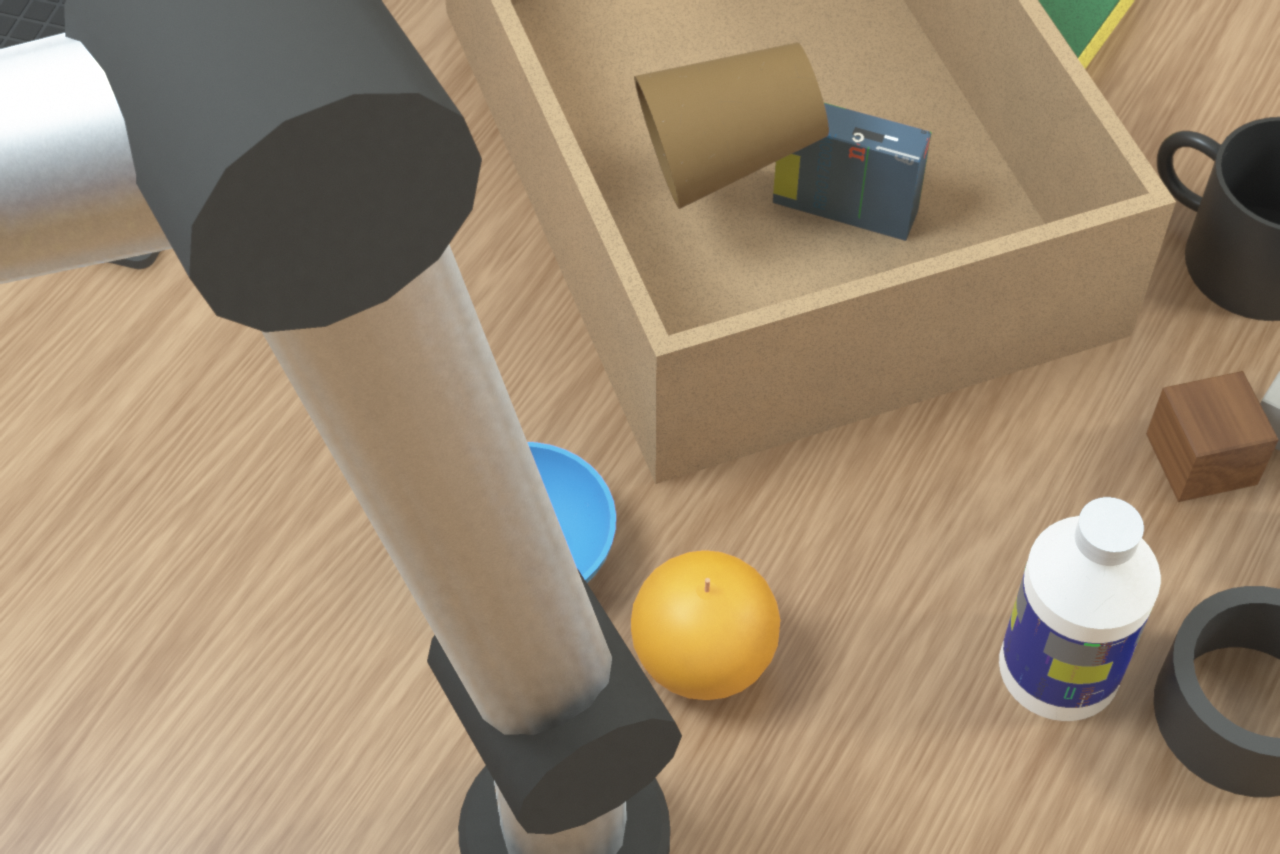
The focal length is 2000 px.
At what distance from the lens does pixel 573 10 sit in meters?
1.330

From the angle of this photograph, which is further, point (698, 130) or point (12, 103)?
point (698, 130)

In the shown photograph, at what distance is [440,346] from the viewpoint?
58.0 centimetres

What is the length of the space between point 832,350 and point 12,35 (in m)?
0.602

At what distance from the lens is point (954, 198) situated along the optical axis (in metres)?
1.236

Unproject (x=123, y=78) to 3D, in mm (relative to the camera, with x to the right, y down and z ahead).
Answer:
(-127, -86, 490)

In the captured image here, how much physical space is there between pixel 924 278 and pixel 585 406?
217mm

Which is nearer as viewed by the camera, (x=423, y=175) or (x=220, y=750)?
(x=423, y=175)

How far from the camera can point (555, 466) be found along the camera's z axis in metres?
1.098

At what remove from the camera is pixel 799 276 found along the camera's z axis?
47.28 inches

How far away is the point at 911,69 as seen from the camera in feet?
4.260

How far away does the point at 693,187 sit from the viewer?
44.27 inches

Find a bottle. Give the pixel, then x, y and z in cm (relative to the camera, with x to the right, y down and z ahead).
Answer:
[1080,612], at (21.1, 8.9, 95.4)

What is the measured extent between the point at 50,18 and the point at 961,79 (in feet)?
1.961

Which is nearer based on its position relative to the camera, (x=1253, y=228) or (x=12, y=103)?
(x=12, y=103)

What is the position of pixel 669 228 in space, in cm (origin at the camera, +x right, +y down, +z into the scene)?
(1.8, -12.2, 122.3)

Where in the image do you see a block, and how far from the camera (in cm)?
[1211, 436], 108.0 cm

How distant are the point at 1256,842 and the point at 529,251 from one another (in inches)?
21.13

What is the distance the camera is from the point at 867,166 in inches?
46.28
